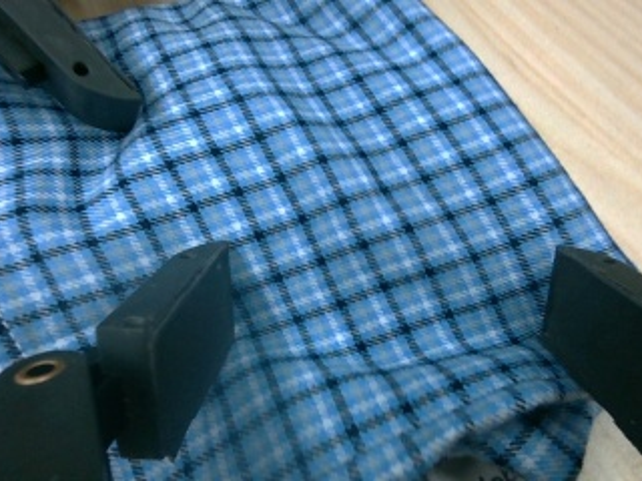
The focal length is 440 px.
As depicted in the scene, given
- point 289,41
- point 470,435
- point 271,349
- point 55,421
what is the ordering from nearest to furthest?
point 55,421, point 470,435, point 271,349, point 289,41

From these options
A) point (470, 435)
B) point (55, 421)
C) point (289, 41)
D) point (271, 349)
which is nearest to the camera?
point (55, 421)

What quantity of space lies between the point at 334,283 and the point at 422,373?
33mm

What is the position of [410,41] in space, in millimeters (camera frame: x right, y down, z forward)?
(28, -63, 136)

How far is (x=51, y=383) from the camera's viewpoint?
5.6 cm

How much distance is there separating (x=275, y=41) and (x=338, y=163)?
0.164 feet

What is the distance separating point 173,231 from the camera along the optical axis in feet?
0.335

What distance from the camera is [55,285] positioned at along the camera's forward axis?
0.314ft

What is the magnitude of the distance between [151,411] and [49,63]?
7.7cm

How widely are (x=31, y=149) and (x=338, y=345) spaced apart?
0.315 ft

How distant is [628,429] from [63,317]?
105mm

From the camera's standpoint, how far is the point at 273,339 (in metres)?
0.102

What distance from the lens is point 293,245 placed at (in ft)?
0.360

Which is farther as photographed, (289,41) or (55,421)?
(289,41)

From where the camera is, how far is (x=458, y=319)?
102 mm

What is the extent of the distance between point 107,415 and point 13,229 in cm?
7.1

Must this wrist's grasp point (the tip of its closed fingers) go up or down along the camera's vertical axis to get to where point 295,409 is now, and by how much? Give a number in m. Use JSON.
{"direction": "down", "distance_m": 0.027}

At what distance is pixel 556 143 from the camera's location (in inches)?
5.31

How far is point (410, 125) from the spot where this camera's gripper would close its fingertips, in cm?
4.5

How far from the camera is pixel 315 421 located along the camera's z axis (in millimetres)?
84

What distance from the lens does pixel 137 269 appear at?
0.327ft

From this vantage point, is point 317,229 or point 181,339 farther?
point 317,229

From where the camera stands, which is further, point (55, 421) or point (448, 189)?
point (448, 189)

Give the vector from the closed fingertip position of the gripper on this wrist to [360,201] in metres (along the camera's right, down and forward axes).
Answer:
(-0.006, -0.019, 0.002)

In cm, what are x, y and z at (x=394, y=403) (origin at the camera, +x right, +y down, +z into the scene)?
(1.4, 3.1, 8.1)

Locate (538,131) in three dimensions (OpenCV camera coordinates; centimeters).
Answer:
(7.1, -3.6, 13.8)

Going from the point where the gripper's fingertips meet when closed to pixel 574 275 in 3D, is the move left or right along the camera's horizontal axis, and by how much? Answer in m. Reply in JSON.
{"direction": "right", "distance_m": 0.030}
